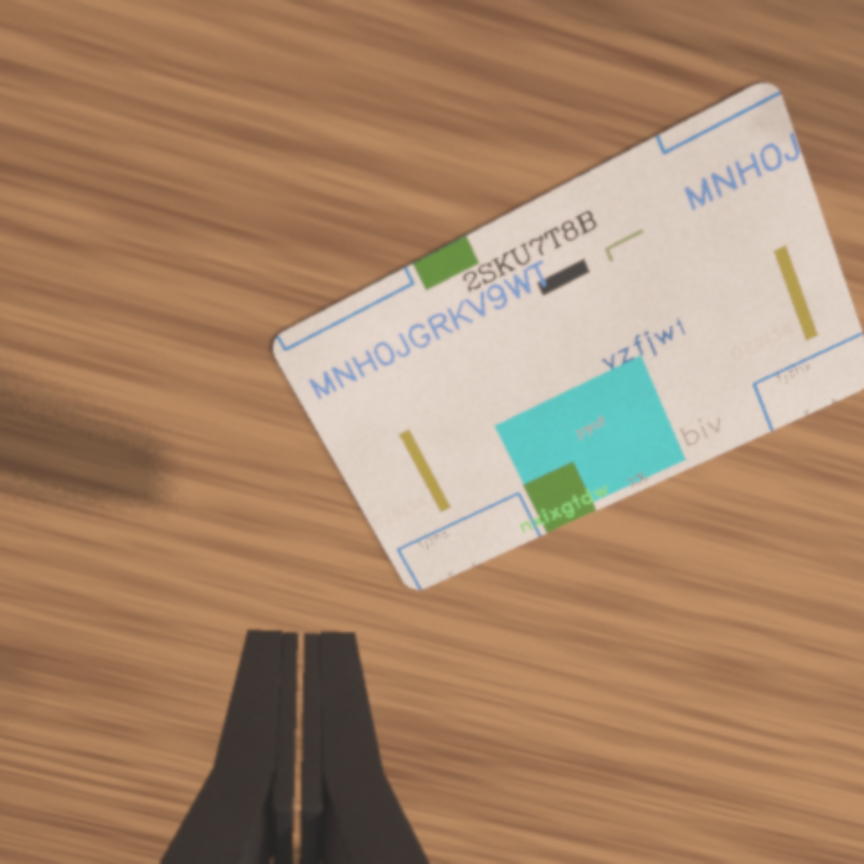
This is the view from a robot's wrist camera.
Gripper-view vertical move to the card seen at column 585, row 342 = up
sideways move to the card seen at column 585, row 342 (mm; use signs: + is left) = -46
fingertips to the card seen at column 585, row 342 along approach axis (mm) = 42
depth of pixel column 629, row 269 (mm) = 150
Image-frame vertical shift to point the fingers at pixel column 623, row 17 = up
